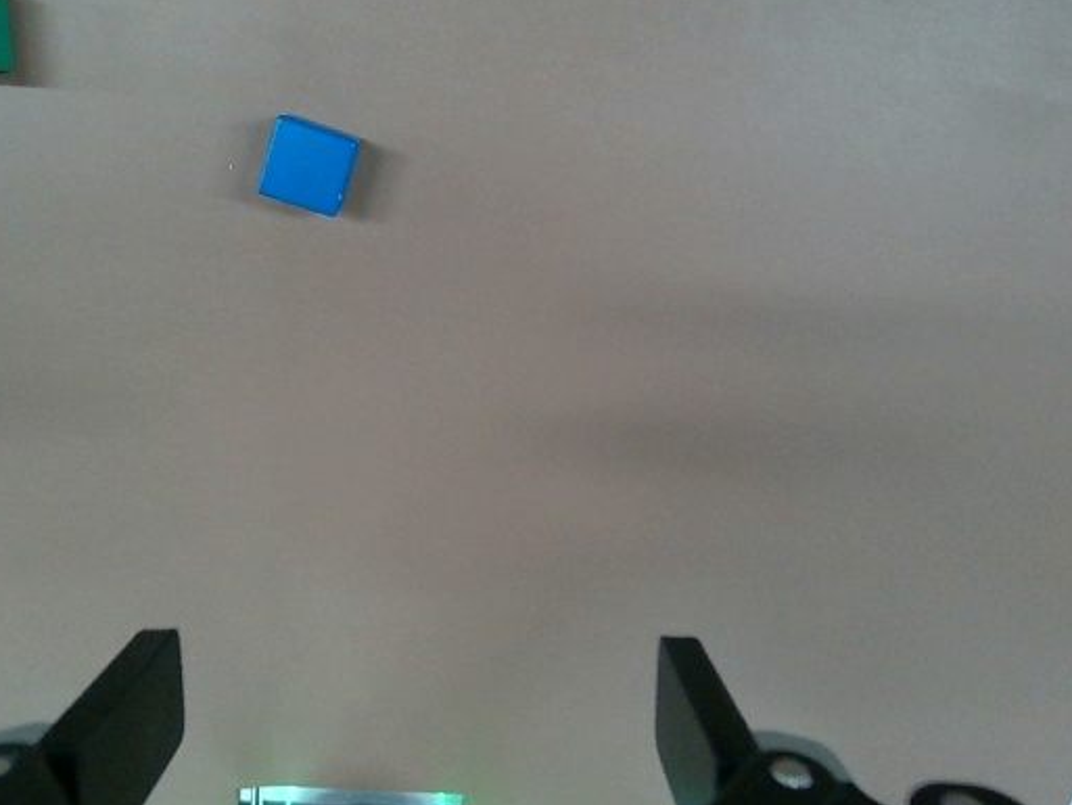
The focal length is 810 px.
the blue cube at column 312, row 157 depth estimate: 49 cm
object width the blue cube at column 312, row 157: 5 cm
